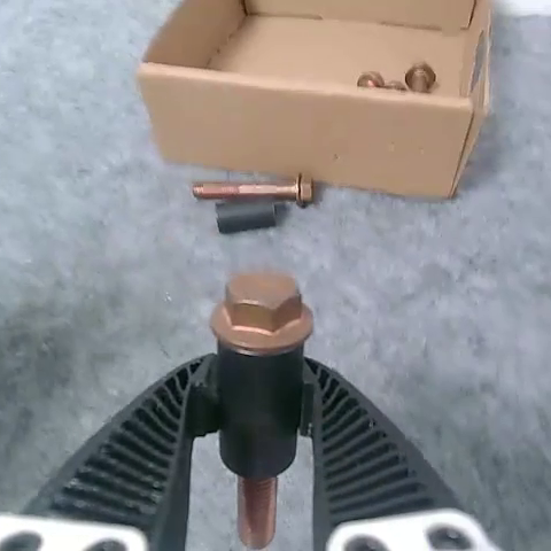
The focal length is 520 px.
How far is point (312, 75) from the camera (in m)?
0.383
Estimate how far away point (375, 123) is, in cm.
27.3
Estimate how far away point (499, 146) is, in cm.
33.4
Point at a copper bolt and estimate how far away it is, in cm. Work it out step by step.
Location: (297, 192)
Opposite edges: (192, 191), (312, 191)
Size in the image = 312 - 192 = 120 px
Physical size ≈ 7.4 cm
Depth = focal length * physical size / size in the image = 520 * 7.4 / 120 = 32.1 cm
